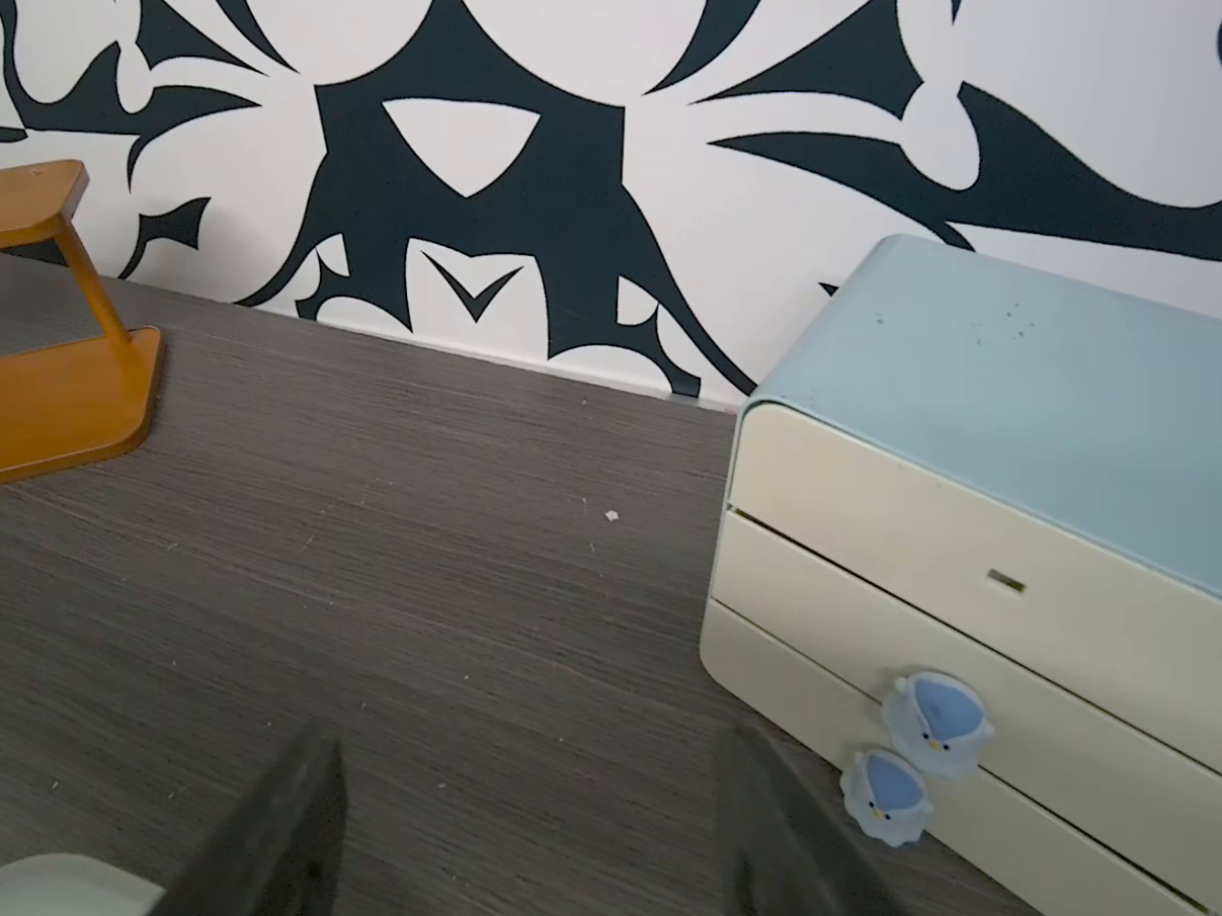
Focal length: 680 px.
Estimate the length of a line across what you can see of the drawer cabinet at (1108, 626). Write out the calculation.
True size ≈ 20.8 cm
Opposite edges: (1032, 910), (1193, 315)
Apparent size = √((1193 − 1032)² + (910 − 315)²) = 616 px
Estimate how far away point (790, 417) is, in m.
0.224
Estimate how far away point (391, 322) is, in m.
0.570
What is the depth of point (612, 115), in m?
0.420
